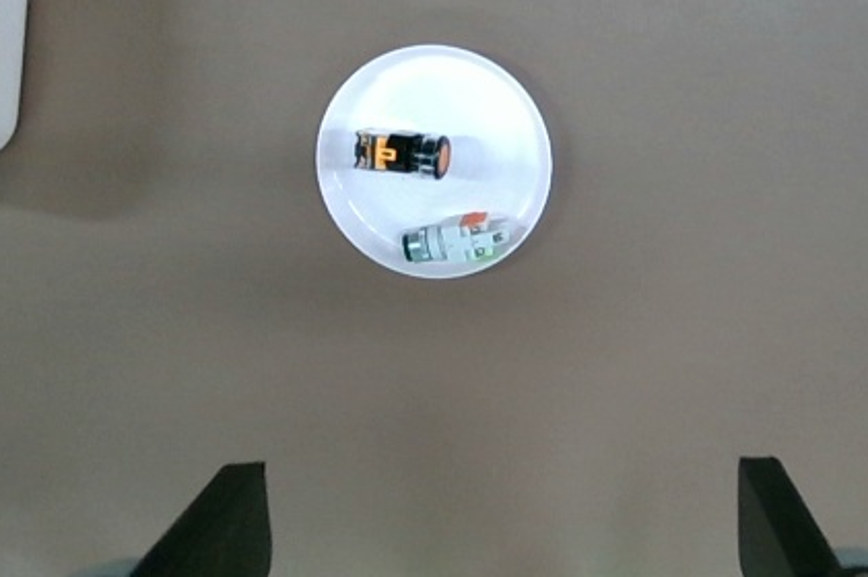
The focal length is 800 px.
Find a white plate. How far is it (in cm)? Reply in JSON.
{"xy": [434, 87], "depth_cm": 62.0}
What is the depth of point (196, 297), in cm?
66.5
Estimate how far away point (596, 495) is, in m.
0.690
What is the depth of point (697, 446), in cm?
67.9
